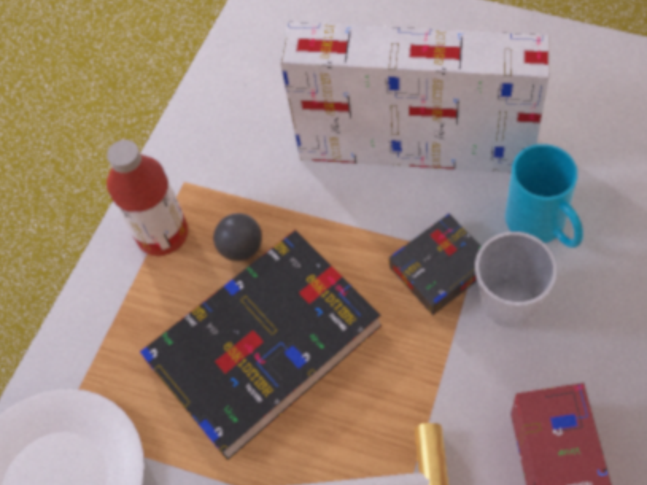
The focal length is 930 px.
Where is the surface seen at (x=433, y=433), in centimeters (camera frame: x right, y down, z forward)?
(10.6, 18.2, 90.5)

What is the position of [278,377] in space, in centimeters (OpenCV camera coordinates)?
(-4.3, 13.3, 94.5)

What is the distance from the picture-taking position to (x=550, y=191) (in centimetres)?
103.0

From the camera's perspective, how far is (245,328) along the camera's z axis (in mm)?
973

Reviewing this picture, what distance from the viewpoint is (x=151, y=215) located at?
97.8cm

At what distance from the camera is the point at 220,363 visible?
0.959 metres

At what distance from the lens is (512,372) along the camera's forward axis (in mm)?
952

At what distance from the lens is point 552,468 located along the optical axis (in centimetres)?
84.1

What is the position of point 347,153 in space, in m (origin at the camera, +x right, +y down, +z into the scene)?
(0.028, -0.103, 1.070)

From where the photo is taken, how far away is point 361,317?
3.171 feet

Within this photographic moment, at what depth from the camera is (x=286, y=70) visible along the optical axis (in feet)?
3.103

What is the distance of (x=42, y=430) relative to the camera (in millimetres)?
967
